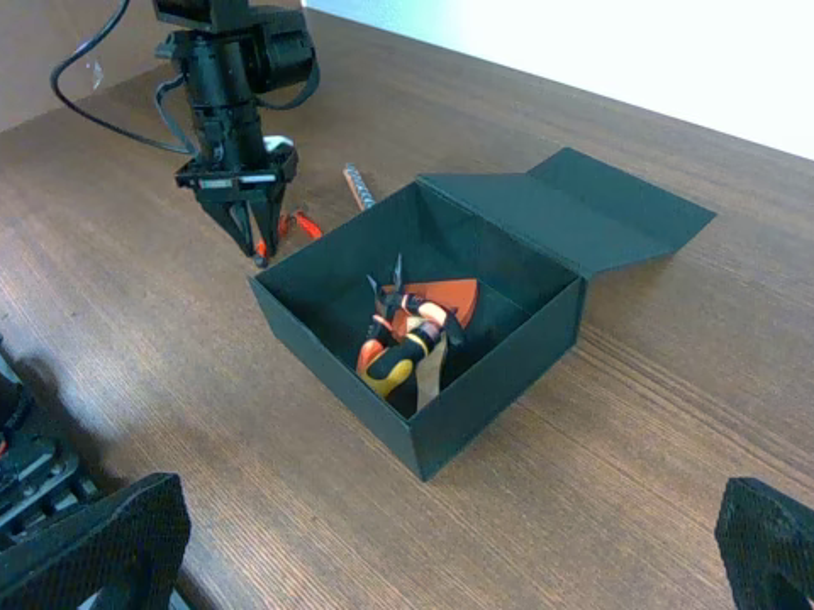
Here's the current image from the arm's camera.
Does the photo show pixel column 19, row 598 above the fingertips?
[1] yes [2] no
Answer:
2
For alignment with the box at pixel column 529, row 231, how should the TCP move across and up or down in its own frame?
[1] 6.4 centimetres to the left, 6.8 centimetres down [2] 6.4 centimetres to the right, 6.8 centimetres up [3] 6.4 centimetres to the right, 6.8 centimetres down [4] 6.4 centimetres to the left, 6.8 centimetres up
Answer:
3
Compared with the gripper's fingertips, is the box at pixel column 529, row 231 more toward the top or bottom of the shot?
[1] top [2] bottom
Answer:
1
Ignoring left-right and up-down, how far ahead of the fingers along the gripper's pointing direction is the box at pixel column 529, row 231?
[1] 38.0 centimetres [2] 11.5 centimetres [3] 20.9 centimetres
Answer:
1
